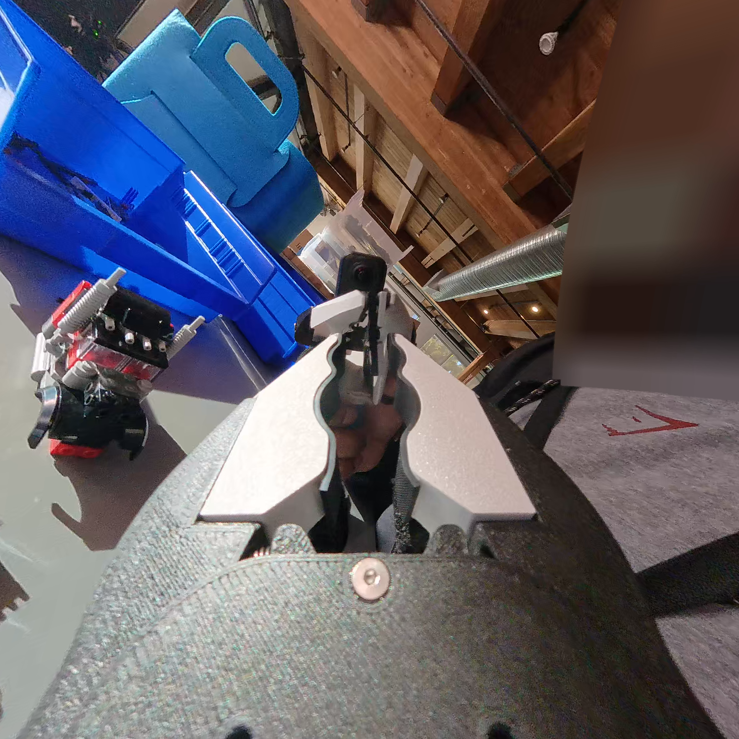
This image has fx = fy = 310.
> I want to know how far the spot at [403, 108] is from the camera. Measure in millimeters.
approximately 3394 millimeters
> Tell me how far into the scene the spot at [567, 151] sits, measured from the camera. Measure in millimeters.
approximately 2570 millimeters
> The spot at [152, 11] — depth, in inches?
approximately 130.5 inches
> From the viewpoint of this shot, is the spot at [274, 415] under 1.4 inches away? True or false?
false
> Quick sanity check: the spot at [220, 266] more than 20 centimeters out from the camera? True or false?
true
